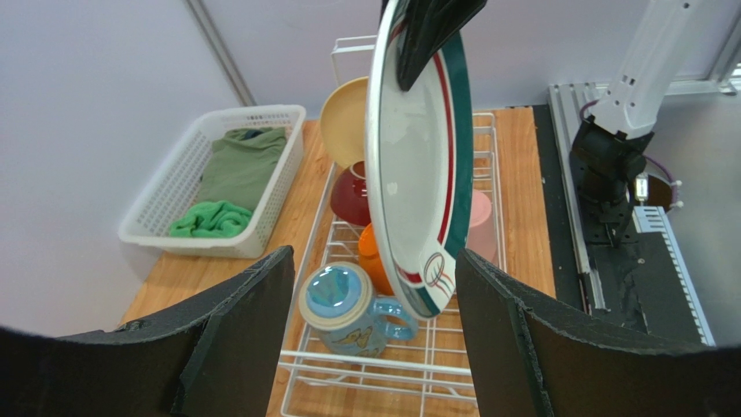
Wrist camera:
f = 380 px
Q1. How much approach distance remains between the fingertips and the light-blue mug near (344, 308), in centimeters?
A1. Around 9.5 cm forward.

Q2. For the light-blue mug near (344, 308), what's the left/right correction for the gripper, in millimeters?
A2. About 33 mm to the left, I think.

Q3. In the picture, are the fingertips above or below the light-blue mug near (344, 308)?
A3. In the picture, the fingertips are above the light-blue mug near (344, 308).

